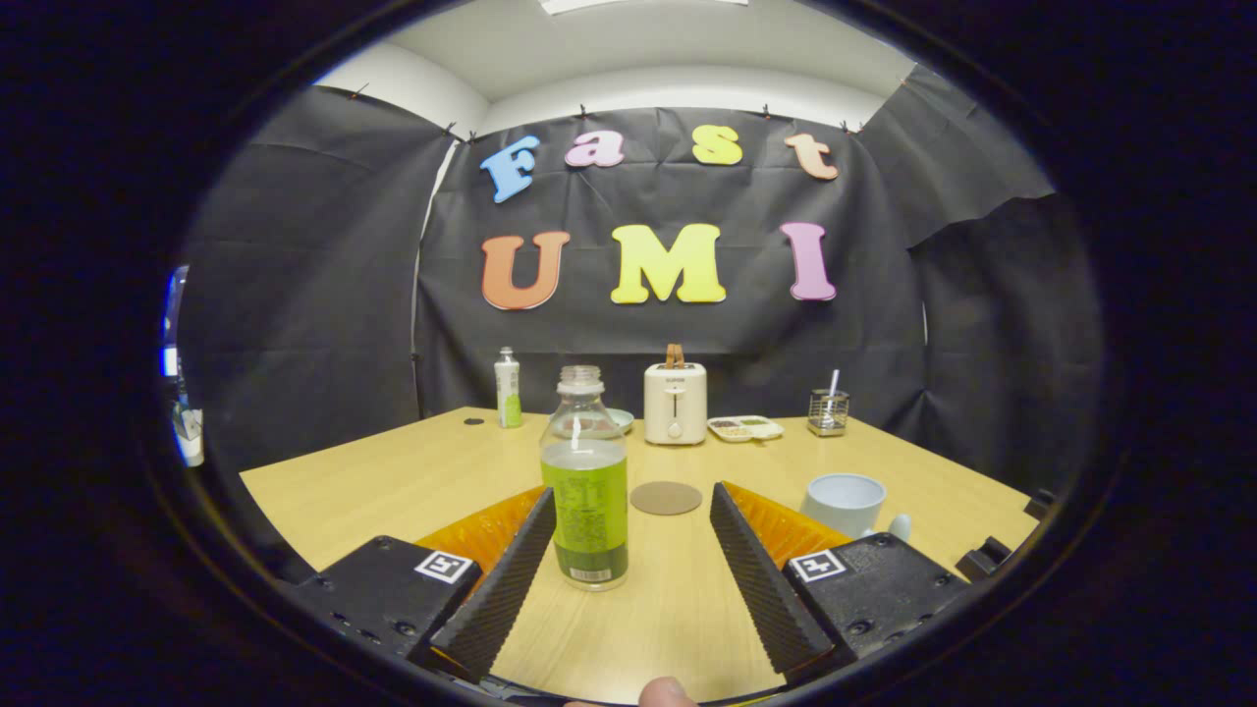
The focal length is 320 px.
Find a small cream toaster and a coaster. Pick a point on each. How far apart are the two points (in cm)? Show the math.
Small cream toaster: at (674, 415), depth ≈ 60.8 cm
Coaster: at (661, 497), depth ≈ 36.7 cm
Gap in the image plane ≈ 8.6 cm
Depth gap = 60.8 − 36.7 = 24.1 cm
Distance = √(gap in the image plane² + depth gap²) = √(8.6² + 24.1²) = 25.6 cm
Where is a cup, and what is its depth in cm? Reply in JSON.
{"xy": [845, 497], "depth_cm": 19.7}
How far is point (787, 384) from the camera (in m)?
0.856
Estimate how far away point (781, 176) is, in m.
0.830
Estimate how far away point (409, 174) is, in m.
0.734
